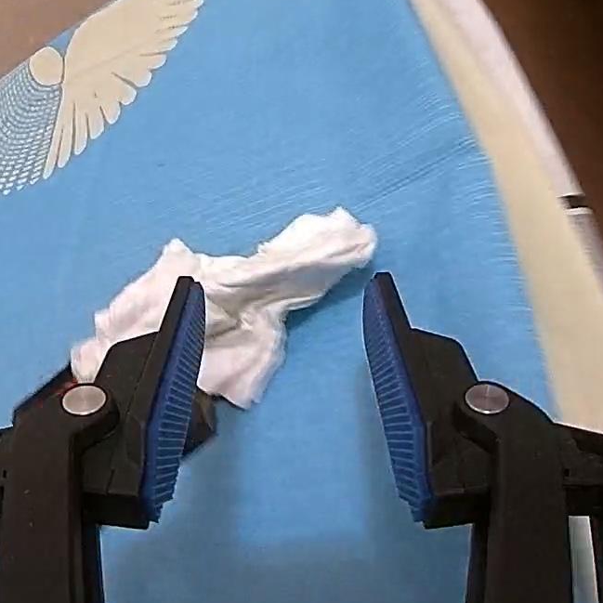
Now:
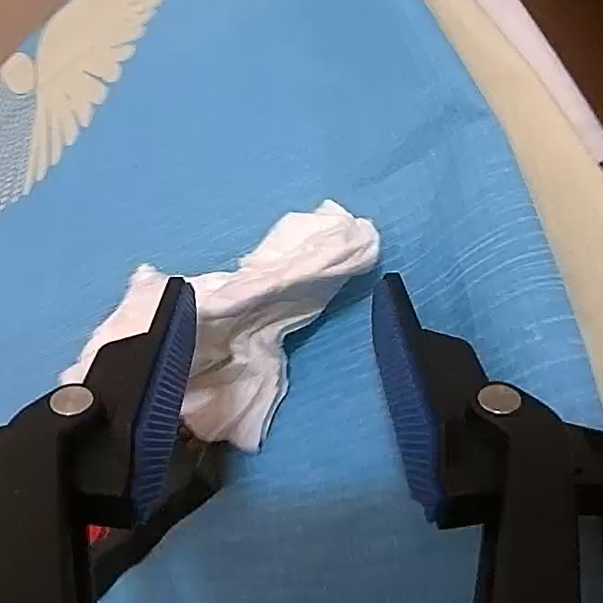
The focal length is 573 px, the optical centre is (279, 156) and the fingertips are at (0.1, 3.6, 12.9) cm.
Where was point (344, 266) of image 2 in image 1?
[345, 258]
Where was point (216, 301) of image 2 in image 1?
[233, 273]
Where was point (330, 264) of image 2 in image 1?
[333, 254]
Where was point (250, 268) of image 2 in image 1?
[264, 253]
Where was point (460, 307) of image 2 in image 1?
[441, 302]
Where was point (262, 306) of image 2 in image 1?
[271, 282]
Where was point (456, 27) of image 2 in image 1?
[459, 75]
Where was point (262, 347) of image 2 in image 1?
[266, 319]
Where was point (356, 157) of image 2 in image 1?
[363, 173]
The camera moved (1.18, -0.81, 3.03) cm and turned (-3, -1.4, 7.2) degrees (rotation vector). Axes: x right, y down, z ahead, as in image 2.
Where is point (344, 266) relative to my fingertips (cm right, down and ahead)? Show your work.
In image 1: (345, 258)
Lens distortion: small
Corrected for the turn = (345, 258) rotated by (3, 1.4, -7.2) degrees = (369, 218)
Shift in y = 218 − 266 = -48 px
Pixels from centre = 218 − 156 = 62 px
Depth = (focal length × move down − pixels from centre × move ahead) ÷ shift = (573 × (-0.81) − 62 × 3.03) ÷ (-48) = (-464.13 − 187.86) ÷ (-48) = -651.99 ÷ (-48) = 13.6 cm
Right of the camera = (x − centre x) × depth ÷ focal length = (344 − 279) × 13.6 ÷ 573 = 1.5 cm
Down from the camera = (y − centre y) × depth ÷ focal length = (266 − 156) × 13.6 ÷ 573 = 2.6 cm
Offset = (right, down, depth) − fingertips = (1.5, 2.6, 13.6) − (0.1, 3.6, 12.9) = (1.4, -1.0, 0.7) cm
Between the fingers? maybe
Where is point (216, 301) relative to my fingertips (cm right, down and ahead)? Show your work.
In image 1: (233, 273)
Lens distortion: small
Corrected for the turn = (233, 273) rotated by (3, 1.4, -7.2) degrees = (260, 246)
Shift in y = 246 − 301 = -55 px
Pixels from centre = 246 − 156 = 90 px
Depth = (focal length × move down − pixels from centre × move ahead) ÷ shift = (573 × (-0.81) − 90 × 3.03) ÷ (-55) = (-464.13 − 272.7) ÷ (-55) = -736.83 ÷ (-55) = 13.4 cm
Right of the camera = (x − centre x) × depth ÷ focal length = (216 − 279) × 13.4 ÷ 573 = -1.5 cm
Down from the camera = (y − centre y) × depth ÷ focal length = (301 − 156) × 13.4 ÷ 573 = 3.4 cm
Offset = (right, down, depth) − fingertips = (-1.5, 3.4, 13.4) − (0.1, 3.6, 12.9) = (-1.6, -0.2, 0.5) cm
Between the fingers? maybe
